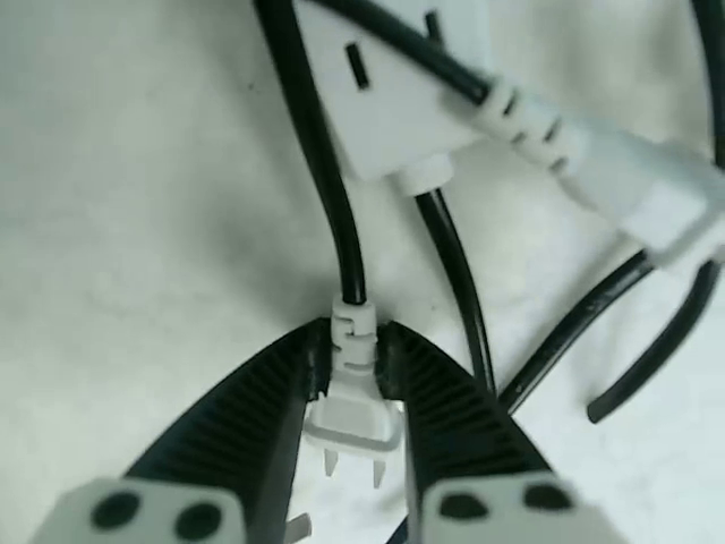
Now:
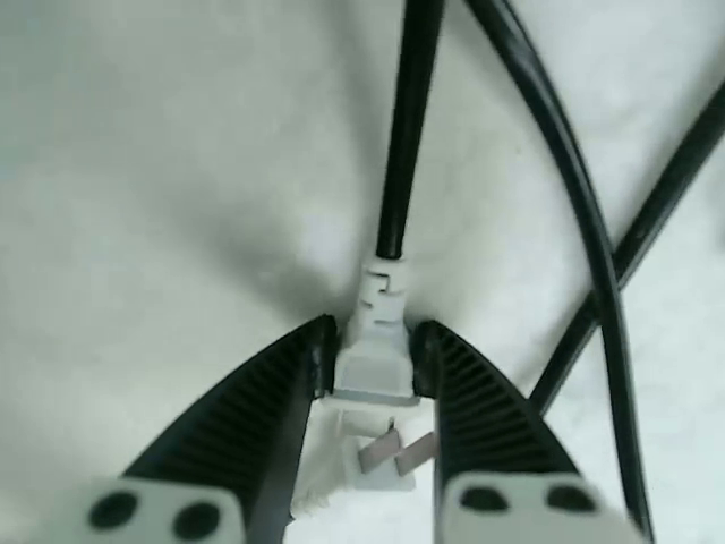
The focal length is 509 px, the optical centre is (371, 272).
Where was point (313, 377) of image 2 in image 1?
on the gripper
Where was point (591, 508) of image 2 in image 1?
on the gripper
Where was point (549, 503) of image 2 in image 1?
on the gripper
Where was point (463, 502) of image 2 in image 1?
on the gripper
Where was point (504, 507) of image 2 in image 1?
on the gripper
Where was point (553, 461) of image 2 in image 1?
on the gripper
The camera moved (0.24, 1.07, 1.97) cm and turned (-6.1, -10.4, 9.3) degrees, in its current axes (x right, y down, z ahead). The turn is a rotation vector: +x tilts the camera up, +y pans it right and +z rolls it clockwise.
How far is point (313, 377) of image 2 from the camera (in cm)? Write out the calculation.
In image 1: it moves with the camera, so can't triangulate
Depth by eye ≈ 11.8 cm
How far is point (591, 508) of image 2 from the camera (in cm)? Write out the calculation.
In image 1: it moves with the camera, so can't triangulate
Depth by eye ≈ 7.5 cm
